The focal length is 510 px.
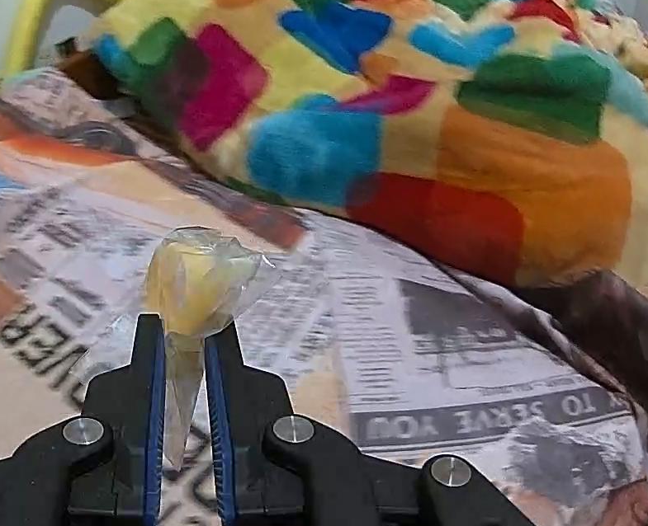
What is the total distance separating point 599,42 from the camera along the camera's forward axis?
2.319 ft

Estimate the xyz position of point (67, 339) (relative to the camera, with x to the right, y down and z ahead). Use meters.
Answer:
(-0.187, 0.061, 0.341)

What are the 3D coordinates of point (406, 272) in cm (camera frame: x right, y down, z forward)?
(6.8, 0.8, 41.2)

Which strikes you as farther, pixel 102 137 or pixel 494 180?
pixel 102 137

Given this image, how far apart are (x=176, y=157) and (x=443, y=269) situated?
0.400 meters

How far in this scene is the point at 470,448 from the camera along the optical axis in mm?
301

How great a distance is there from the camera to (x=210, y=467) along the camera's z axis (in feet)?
0.940

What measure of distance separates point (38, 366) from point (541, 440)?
35.4cm

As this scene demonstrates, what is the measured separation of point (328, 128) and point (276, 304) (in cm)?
20.4

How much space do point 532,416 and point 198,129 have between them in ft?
1.663

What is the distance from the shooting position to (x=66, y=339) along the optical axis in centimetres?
34.1

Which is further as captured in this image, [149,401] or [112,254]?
[112,254]

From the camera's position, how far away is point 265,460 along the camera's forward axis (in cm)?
7.9

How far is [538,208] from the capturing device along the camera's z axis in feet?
1.329

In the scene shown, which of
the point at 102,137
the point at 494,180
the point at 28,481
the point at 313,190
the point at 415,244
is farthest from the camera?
the point at 102,137

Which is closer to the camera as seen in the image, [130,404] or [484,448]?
[130,404]

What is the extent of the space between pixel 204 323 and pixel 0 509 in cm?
6.9

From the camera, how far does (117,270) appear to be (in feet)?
1.295

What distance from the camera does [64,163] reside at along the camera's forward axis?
494mm

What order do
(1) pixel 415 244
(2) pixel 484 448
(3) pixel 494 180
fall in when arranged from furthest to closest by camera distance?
(1) pixel 415 244 > (3) pixel 494 180 > (2) pixel 484 448

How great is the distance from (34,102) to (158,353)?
0.693m

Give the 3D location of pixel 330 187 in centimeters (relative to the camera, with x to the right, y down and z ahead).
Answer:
(0.7, -7.3, 49.6)

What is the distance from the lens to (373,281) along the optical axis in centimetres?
39.0
